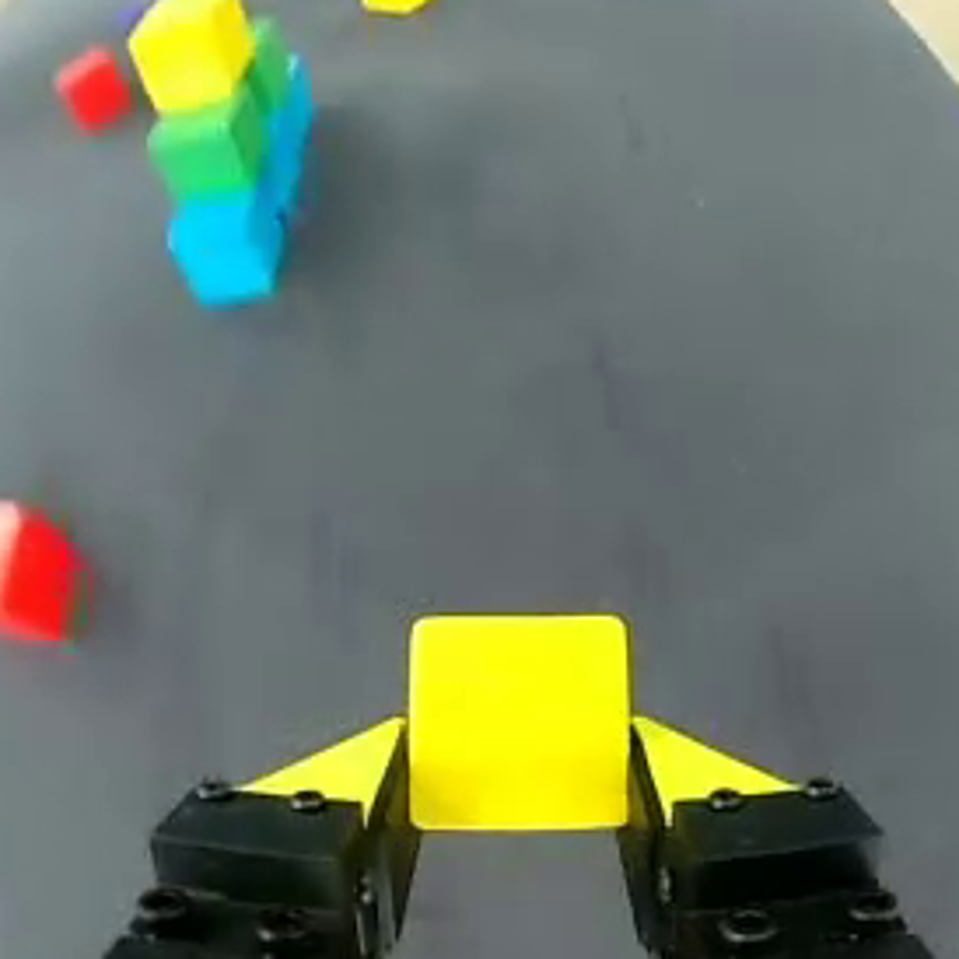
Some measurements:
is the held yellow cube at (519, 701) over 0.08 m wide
no
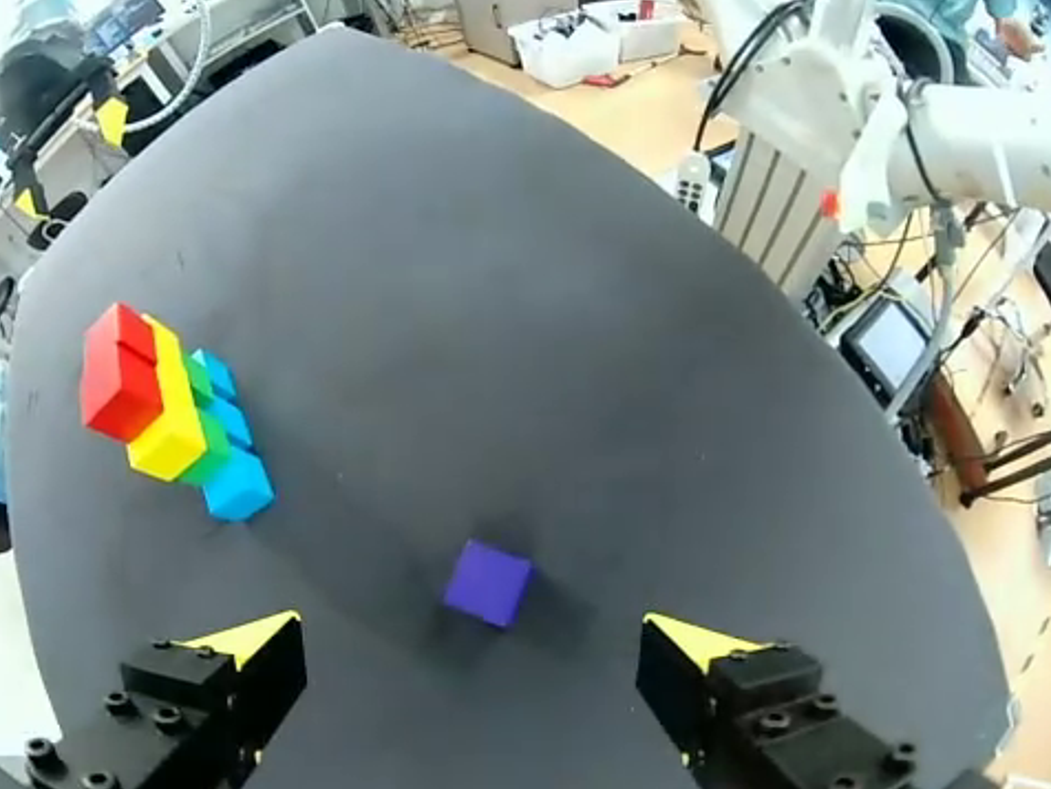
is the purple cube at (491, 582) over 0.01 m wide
yes
